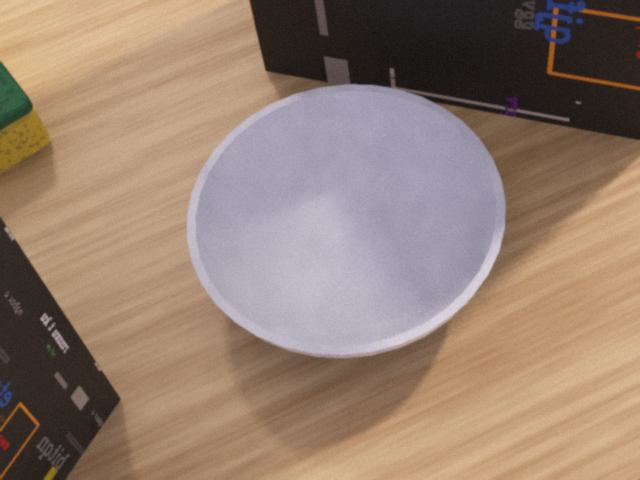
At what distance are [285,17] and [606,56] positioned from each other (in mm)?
118

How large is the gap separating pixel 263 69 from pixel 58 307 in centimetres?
16.4

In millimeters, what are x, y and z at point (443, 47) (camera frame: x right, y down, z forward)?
(44, -69, 399)

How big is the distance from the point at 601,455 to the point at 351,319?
93mm

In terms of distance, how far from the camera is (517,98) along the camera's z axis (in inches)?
16.17

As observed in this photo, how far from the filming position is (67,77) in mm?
457

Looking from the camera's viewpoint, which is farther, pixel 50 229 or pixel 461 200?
pixel 50 229

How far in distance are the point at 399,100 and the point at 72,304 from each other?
13.8cm

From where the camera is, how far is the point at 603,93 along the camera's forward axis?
393 millimetres

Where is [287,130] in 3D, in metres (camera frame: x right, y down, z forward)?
(-0.012, -0.040, 0.403)

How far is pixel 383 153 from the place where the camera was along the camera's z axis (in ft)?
1.332

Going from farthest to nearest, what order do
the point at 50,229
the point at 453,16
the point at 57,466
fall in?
the point at 50,229
the point at 453,16
the point at 57,466

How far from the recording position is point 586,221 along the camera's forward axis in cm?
39.4

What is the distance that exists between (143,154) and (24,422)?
0.449 feet

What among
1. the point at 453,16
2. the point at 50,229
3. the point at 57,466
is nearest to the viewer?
the point at 57,466

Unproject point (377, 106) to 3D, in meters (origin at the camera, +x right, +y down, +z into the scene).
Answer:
(0.021, -0.048, 0.399)

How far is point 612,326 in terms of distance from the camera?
0.372 meters

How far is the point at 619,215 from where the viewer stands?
0.394 meters

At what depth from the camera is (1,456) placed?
32.4cm

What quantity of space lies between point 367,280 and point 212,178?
0.212 ft

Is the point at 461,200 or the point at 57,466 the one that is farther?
the point at 461,200

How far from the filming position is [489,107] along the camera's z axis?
0.420 metres

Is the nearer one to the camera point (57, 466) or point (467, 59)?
point (57, 466)
